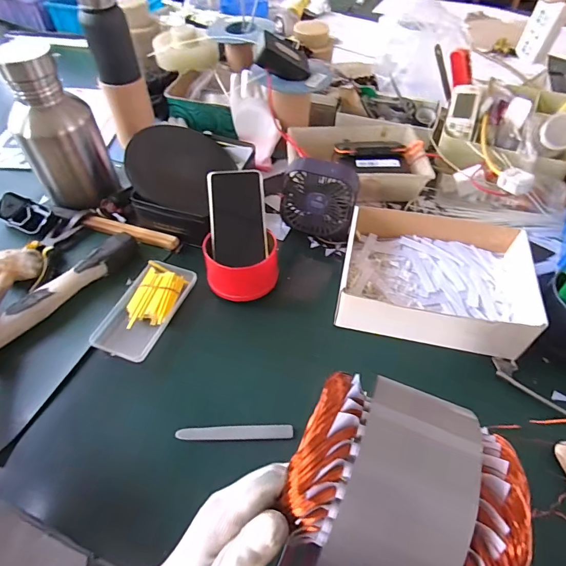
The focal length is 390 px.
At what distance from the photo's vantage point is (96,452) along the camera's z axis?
0.44m

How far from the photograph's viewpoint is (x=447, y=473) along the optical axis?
0.760 feet

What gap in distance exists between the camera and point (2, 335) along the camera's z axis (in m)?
0.50

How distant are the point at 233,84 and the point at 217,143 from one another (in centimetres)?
13.6

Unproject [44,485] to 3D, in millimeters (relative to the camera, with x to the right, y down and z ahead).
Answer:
(-250, 213, 410)

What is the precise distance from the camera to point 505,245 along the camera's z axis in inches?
22.70

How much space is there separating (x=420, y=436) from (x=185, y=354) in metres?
0.35

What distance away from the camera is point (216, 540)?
266 millimetres

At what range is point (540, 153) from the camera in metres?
0.67

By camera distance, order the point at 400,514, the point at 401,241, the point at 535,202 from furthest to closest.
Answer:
the point at 535,202, the point at 401,241, the point at 400,514

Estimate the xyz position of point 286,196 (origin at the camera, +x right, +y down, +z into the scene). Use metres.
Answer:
(0.006, -0.140, 0.627)

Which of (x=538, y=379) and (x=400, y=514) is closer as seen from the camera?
(x=400, y=514)

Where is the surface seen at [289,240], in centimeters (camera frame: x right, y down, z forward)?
(1.2, -7.1, 65.4)

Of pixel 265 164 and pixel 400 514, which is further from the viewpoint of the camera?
pixel 265 164

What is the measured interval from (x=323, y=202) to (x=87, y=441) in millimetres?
447

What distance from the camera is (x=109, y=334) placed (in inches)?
20.40

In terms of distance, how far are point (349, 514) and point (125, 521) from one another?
280 mm

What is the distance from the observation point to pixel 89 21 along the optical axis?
2.073 ft

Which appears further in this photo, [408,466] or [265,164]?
[265,164]

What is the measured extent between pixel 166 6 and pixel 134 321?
3.610ft

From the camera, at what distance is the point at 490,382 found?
18.97 inches

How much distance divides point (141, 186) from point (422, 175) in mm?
469

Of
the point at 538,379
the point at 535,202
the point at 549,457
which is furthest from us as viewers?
the point at 535,202
